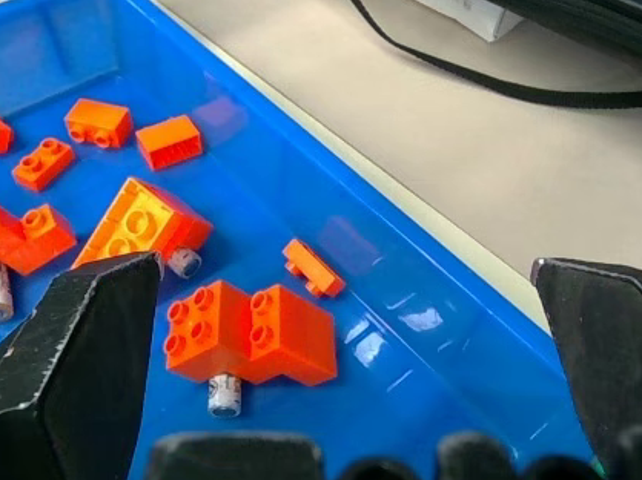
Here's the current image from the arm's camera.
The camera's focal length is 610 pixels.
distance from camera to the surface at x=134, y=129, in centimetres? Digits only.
32.2
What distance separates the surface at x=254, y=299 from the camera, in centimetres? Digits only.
22.7
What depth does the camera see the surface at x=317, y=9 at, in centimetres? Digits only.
41.0
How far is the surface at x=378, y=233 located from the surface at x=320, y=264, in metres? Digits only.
0.040
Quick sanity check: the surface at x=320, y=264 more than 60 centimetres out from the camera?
no
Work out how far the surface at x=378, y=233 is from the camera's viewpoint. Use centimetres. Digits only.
22.7
